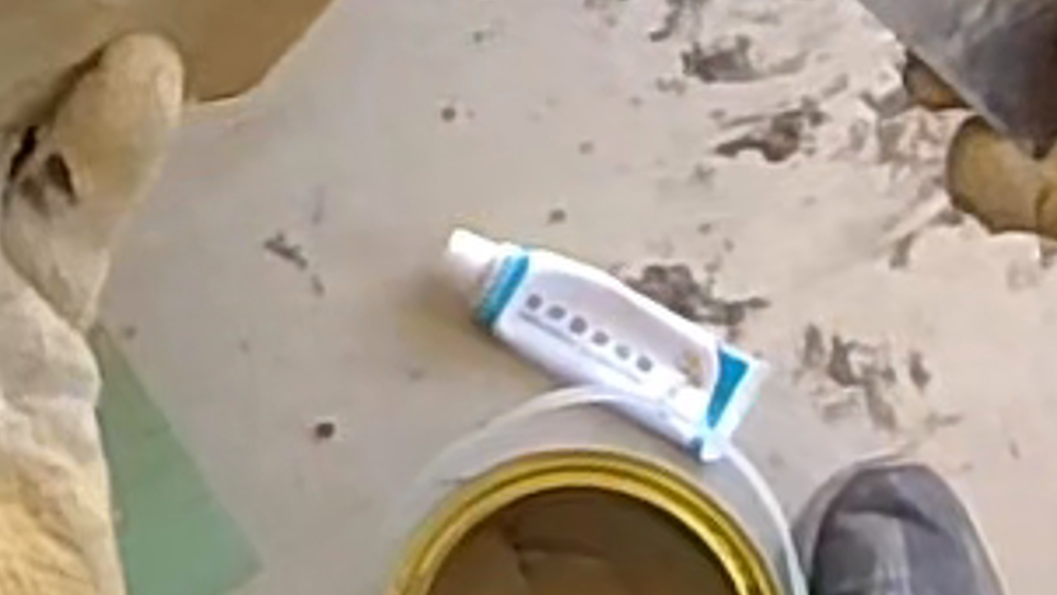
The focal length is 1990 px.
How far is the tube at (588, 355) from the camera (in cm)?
91.8
